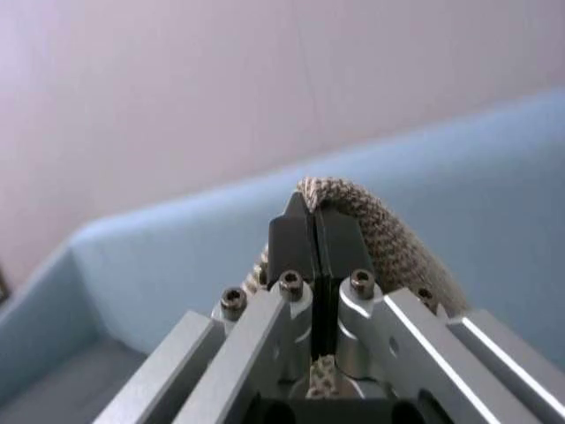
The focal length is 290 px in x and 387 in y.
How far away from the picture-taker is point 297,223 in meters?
0.125

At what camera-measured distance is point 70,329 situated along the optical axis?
1.138m

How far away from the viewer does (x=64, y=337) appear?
3.676 feet

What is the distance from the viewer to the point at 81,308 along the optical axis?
3.859 ft

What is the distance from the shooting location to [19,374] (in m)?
1.012

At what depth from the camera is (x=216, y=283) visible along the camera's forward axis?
696 millimetres

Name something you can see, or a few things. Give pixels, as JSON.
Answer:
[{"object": "garment", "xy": [388, 239]}]

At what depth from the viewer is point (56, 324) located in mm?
1107

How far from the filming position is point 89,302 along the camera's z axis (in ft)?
3.941
